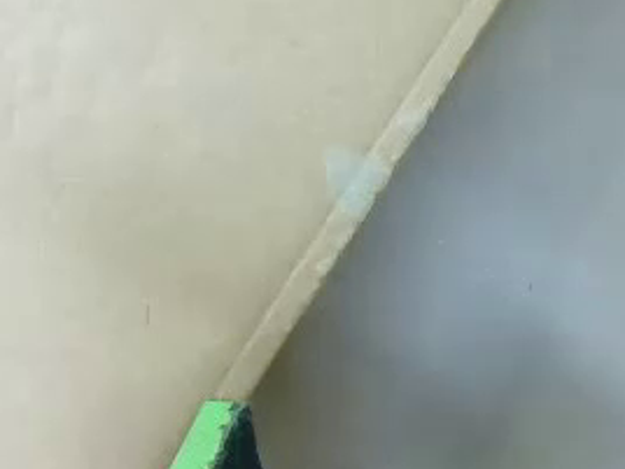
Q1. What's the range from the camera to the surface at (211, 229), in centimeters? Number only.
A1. 15.2

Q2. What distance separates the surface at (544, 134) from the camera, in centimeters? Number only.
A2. 24.5

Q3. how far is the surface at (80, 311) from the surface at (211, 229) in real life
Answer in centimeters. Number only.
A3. 2.8

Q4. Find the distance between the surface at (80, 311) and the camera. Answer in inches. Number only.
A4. 5.9

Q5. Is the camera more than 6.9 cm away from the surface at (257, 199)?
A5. Yes

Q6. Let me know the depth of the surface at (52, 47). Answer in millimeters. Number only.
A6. 141

